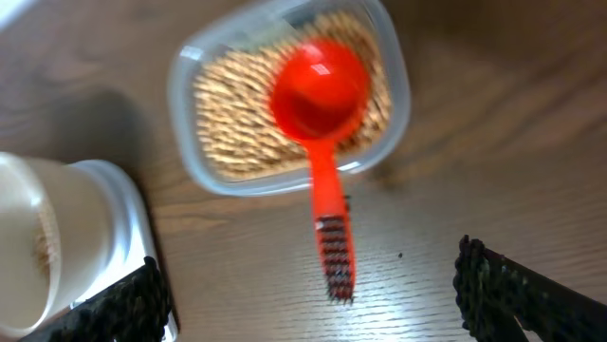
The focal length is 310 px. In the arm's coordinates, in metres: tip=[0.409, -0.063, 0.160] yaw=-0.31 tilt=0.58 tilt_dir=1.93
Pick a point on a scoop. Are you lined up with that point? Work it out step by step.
Scoop: pixel (319, 99)
Spot straight below the gripper: (379, 216)
Offset right in the picture ≈ -0.028 m
Offset up in the picture ≈ 0.082 m
Picture right, in the arm's axes = (cos(yaw), sin(yaw)) = (cos(-0.31), sin(-0.31)) = (0.952, -0.305)
Picture up, in the arm's axes = (-sin(yaw), cos(yaw)) = (0.305, 0.952)
Move = offset right × picture right + offset up × picture up = -0.028 × (0.952, -0.305) + 0.082 × (0.305, 0.952) = (-0.002, 0.087) m
New position = tip + move = (0.409, -0.063) + (-0.002, 0.087) = (0.407, 0.024) m
Distance to move = √((-0.002)² + 0.087²) = 0.087 m
Lined up (within 0.02 m)? 0.087 ≥ 0.02, so no
